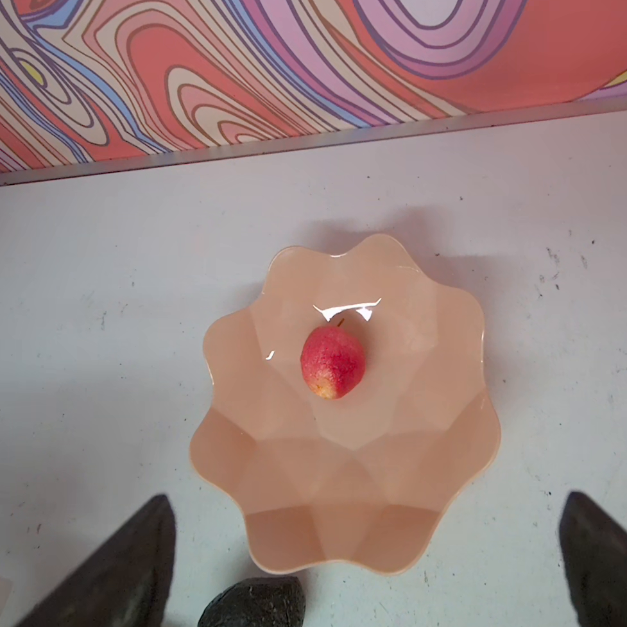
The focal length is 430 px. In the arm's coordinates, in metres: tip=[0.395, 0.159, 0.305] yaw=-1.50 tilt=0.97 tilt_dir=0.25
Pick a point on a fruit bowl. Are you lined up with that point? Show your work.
Fruit bowl: at (344, 474)
Spot straight below the gripper: (443, 512)
Gap right in the picture ≈ -0.083 m
Gap up in the picture ≈ 0.027 m
Picture right, in the arm's axes = (cos(yaw), sin(yaw)) = (cos(-1.50), sin(-1.50)) = (0.071, -0.997)
Picture up, in the arm's axes = (-sin(yaw), cos(yaw)) = (0.997, 0.071)
Move = gap right × picture right + gap up × picture up = -0.083 × (0.071, -0.997) + 0.027 × (0.997, 0.071) = (0.021, 0.085) m
Target = tip + move = (0.395, 0.159) + (0.021, 0.085) = (0.416, 0.244) m
Length of the move = √(0.021² + 0.085²) = 0.088 m
Lined up (within 0.02 m)? 0.088 ≥ 0.02, so no
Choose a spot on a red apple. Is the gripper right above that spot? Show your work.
Red apple: at (331, 357)
Spot straight below the gripper: (443, 512)
Gap right in the picture ≈ -0.083 m
Gap up in the picture ≈ 0.107 m
Picture right, in the arm's axes = (cos(yaw), sin(yaw)) = (cos(-1.50), sin(-1.50)) = (0.071, -0.997)
Picture up, in the arm's axes = (-sin(yaw), cos(yaw)) = (0.997, 0.071)
Move = gap right × picture right + gap up × picture up = -0.083 × (0.071, -0.997) + 0.107 × (0.997, 0.071) = (0.101, 0.090) m
Target = tip + move = (0.395, 0.159) + (0.101, 0.090) = (0.496, 0.249) m
Length of the move = √(0.101² + 0.090²) = 0.135 m
Lined up (within 0.02 m)? 0.135 ≥ 0.02, so no
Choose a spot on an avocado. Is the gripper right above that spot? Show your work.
Avocado: at (250, 621)
Spot straight below the gripper: (443, 512)
Gap right in the picture ≈ -0.141 m
Gap up in the picture ≈ -0.063 m
Picture right, in the arm's axes = (cos(yaw), sin(yaw)) = (cos(-1.50), sin(-1.50)) = (0.071, -0.997)
Picture up, in the arm's axes = (-sin(yaw), cos(yaw)) = (0.997, 0.071)
Move = gap right × picture right + gap up × picture up = -0.141 × (0.071, -0.997) + (-0.063) × (0.997, 0.071) = (-0.073, 0.136) m
Target = tip + move = (0.395, 0.159) + (-0.073, 0.136) = (0.322, 0.295) m
Length of the move = √((-0.073)² + 0.136²) = 0.154 m
Lined up (within 0.02 m)? 0.154 ≥ 0.02, so no
